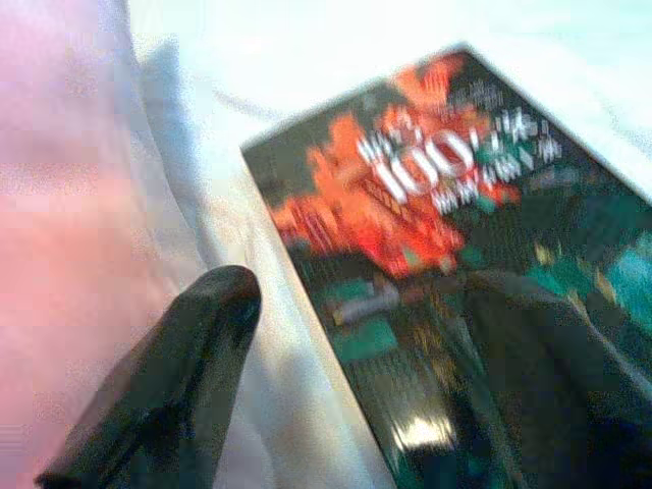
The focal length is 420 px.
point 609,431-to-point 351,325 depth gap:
0.100 m
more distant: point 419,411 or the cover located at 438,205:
The cover located at 438,205
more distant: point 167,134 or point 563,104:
Point 167,134
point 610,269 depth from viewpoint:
0.142 m
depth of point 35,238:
0.107 m
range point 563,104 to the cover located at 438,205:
0.088 m
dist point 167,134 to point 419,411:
0.213 m
